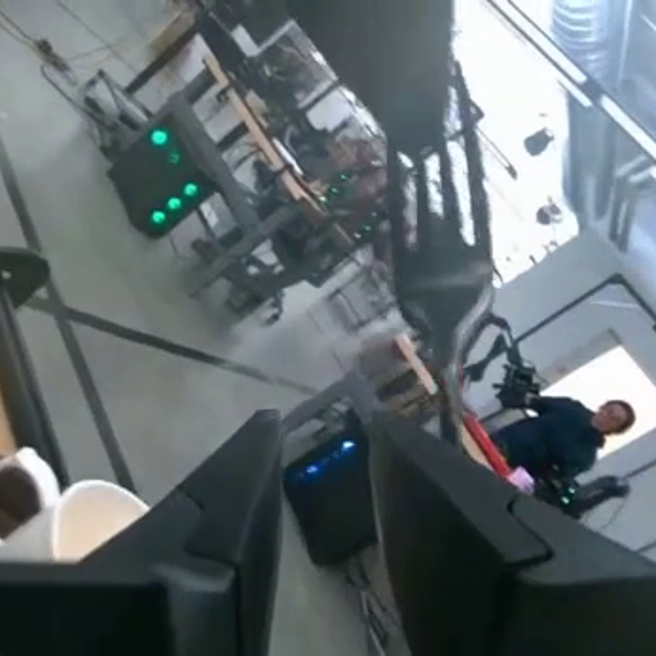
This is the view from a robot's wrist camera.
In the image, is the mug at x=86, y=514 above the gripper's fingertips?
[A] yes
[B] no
B
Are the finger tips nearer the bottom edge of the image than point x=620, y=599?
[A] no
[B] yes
A
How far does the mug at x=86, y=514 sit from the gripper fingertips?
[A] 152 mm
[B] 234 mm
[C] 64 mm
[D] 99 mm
B
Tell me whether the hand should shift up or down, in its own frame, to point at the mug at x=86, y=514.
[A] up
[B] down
B
